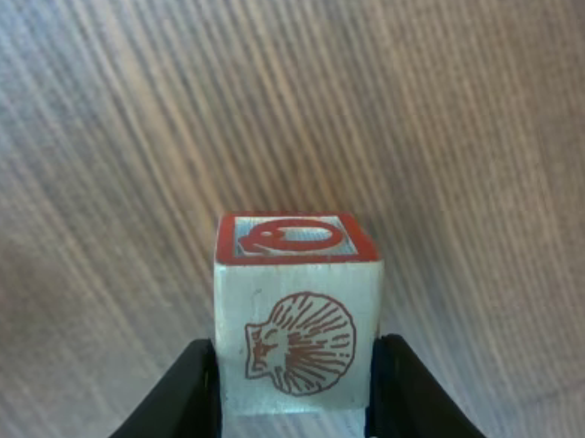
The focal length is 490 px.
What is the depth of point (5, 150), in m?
0.104
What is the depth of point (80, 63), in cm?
10.1
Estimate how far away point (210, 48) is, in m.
0.102
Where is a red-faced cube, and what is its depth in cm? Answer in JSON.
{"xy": [299, 266], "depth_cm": 8.5}
